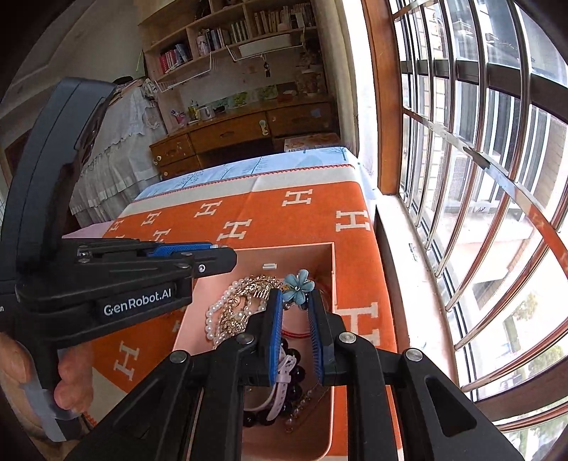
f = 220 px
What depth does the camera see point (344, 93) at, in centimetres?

Roughly 52.2 cm

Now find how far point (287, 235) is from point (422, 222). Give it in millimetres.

Roughly 649 mm

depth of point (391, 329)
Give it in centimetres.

Roughly 17.2 cm

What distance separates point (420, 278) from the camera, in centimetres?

Roughly 58.6 cm

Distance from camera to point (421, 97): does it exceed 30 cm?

Yes

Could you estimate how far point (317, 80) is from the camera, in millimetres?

Roughly 1000 mm

